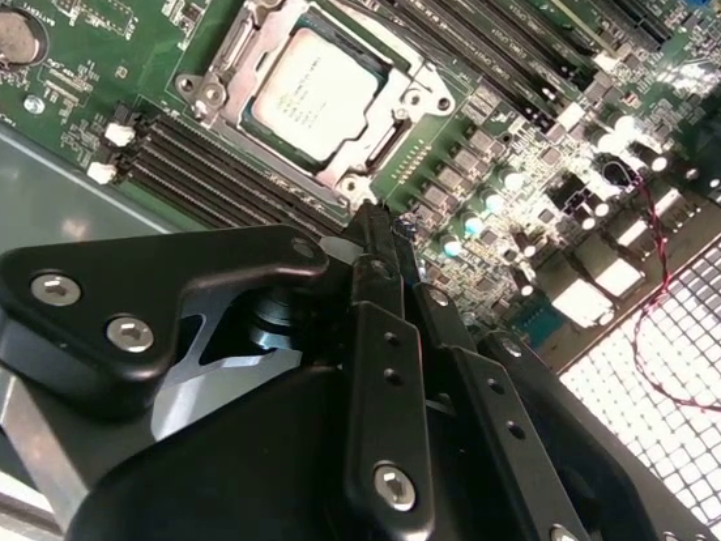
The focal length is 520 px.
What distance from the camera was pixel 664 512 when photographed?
0.274ft

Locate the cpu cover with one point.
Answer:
[412, 97]

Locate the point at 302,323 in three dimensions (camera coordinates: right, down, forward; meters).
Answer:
(-0.013, 0.011, 0.111)

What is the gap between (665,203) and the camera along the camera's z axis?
227 millimetres

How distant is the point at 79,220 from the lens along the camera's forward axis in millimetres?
240

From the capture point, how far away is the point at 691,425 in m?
0.183

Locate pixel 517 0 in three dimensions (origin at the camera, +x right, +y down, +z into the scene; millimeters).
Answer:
(60, -103, 196)

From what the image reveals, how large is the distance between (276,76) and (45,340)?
0.548 ft

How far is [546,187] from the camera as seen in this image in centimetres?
23.9

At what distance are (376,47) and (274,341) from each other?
0.144m

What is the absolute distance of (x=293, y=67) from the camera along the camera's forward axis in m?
0.205

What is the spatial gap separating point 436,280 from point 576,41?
0.121 meters

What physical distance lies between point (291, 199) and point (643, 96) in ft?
0.515

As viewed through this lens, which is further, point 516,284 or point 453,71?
point 516,284

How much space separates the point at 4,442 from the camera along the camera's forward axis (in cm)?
7.3

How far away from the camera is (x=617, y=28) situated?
0.666ft

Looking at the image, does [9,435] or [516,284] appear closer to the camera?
[9,435]

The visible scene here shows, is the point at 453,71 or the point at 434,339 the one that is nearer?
the point at 434,339
